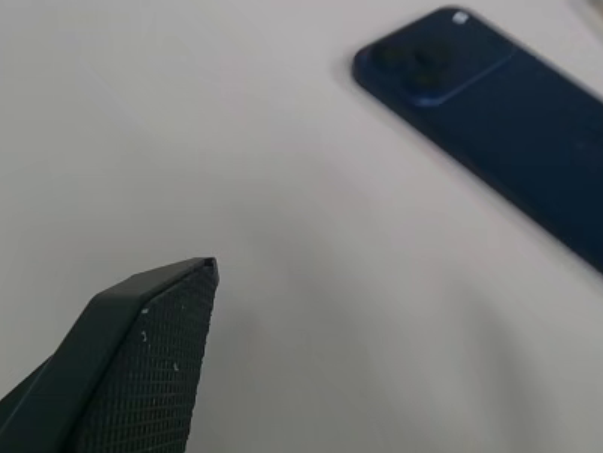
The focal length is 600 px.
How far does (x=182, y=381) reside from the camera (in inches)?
3.46

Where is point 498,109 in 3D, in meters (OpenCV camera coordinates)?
(0.079, -0.047, 0.229)

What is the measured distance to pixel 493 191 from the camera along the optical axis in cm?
21.6

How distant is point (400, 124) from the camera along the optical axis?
0.757 feet

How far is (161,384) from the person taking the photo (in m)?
0.079

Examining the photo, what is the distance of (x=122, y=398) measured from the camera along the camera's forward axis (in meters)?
0.068

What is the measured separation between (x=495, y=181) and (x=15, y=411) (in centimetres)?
18.1

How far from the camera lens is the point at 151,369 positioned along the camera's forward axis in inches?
2.98

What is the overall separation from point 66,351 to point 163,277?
21 mm

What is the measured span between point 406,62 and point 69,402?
0.206 m

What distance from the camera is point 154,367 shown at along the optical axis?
77mm

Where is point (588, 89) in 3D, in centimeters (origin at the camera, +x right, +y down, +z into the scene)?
(12.9, -6.2, 25.3)

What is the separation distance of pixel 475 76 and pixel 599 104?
0.054 m

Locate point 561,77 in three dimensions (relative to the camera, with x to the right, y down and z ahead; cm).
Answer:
(11.2, -6.4, 24.4)

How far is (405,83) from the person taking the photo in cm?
23.1

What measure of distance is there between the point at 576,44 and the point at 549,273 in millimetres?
139

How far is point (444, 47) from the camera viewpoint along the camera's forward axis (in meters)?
0.246

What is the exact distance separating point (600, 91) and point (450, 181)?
10.0cm
